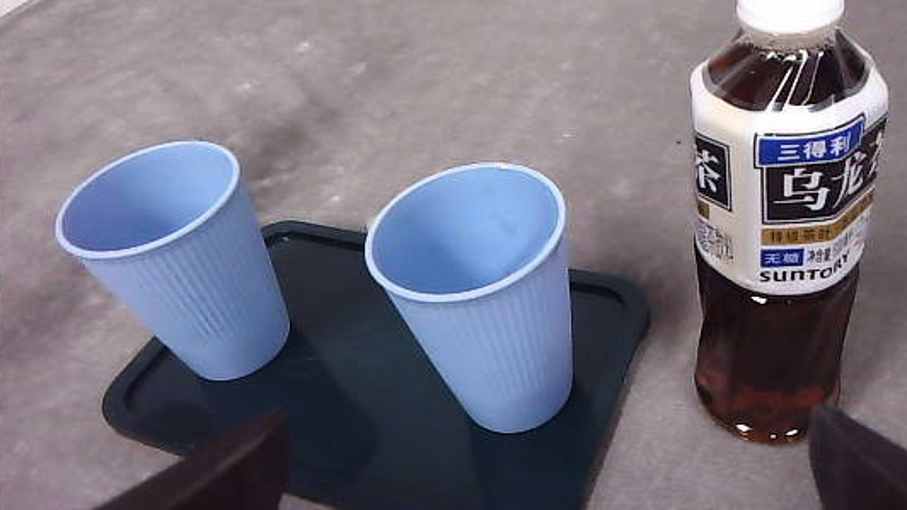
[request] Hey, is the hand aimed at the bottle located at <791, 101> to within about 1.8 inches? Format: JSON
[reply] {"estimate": false}
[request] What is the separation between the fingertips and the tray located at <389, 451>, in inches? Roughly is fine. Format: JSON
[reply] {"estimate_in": 10}
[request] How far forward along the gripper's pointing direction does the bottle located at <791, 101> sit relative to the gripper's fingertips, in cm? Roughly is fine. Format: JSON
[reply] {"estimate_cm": 12}
